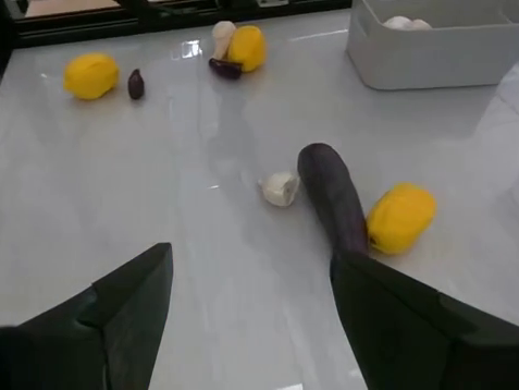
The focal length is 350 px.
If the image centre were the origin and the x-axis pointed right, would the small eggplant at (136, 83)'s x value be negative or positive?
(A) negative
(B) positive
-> A
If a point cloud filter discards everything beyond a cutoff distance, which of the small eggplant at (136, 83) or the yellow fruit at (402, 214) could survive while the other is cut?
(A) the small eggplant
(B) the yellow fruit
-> B
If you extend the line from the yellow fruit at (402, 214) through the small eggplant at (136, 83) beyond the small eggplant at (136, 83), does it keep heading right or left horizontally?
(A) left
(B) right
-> A
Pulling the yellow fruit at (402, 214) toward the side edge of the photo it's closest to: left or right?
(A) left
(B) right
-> B
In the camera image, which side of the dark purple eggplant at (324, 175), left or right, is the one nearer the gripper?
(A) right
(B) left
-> B
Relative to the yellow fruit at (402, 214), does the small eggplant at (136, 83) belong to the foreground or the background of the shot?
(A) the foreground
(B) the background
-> B
